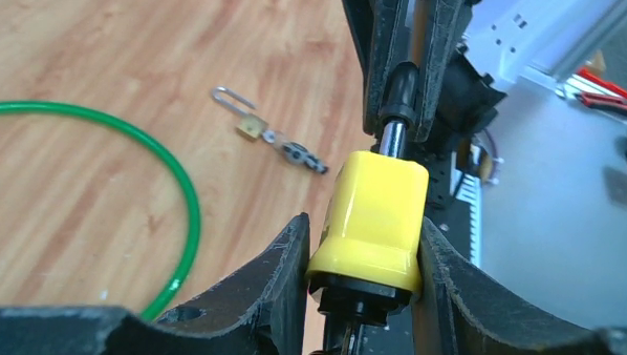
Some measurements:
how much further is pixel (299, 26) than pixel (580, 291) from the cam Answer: Approx. 0.124 m.
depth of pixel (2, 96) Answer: Approx. 0.484 m.
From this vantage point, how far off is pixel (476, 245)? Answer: Approx. 0.544 m.
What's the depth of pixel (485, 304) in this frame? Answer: Approx. 0.076 m.
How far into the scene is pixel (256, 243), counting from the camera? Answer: Approx. 0.471 m.
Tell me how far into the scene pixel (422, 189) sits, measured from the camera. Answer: Approx. 0.116 m.
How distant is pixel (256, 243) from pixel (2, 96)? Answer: Approx. 0.291 m.
